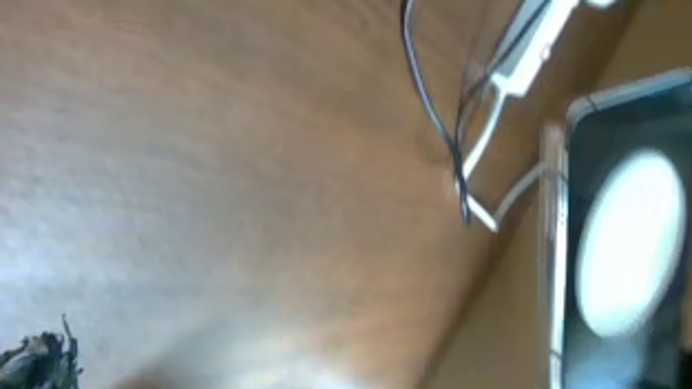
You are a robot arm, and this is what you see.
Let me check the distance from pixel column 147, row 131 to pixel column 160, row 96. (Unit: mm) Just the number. 17
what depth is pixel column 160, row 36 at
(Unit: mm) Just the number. 302
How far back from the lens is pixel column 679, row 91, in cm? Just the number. 19.9
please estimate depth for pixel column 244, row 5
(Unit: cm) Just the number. 33.1
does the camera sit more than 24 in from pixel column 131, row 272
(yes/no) No
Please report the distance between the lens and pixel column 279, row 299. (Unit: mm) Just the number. 511
